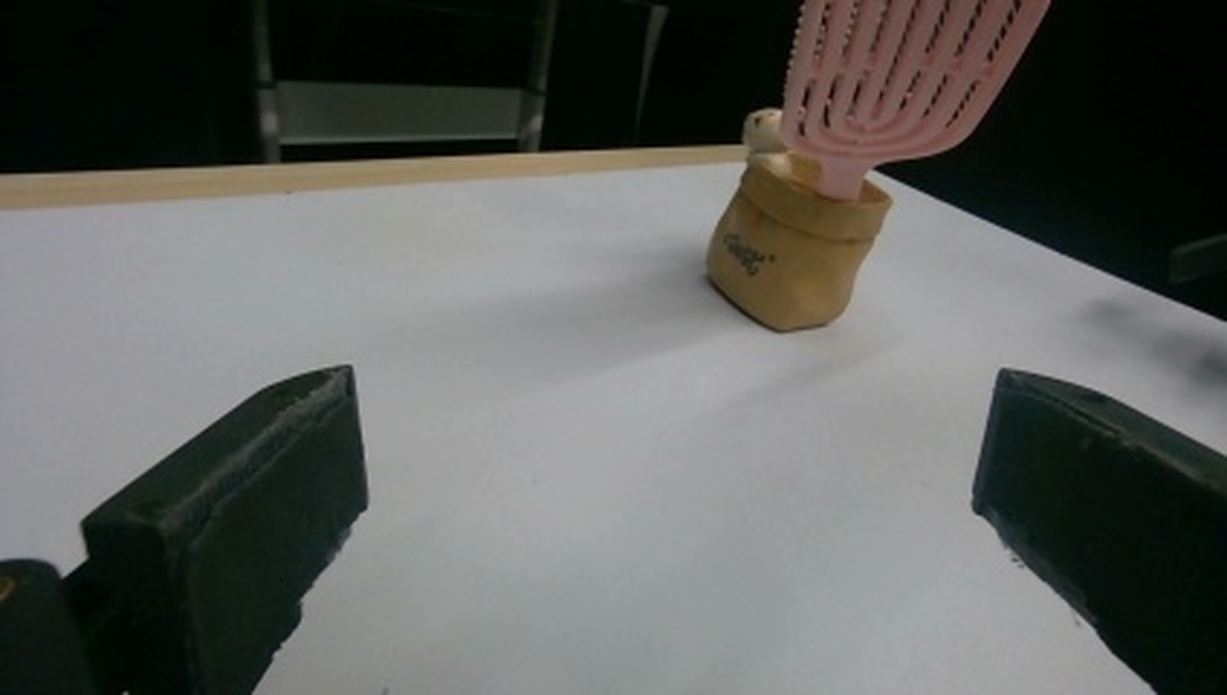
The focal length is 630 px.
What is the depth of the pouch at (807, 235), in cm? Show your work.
True span ~ 7.4 cm
Endpoints: (731, 202), (861, 259)
Span in the image = sqrt((861 - 731)**2 + (259 - 202)**2) = 142 px
Depth = focal length * true span / span in the image = 630 * 7.4 / 142 = 32.8 cm
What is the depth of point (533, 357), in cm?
27.7
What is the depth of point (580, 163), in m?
0.58
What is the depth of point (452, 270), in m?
0.33
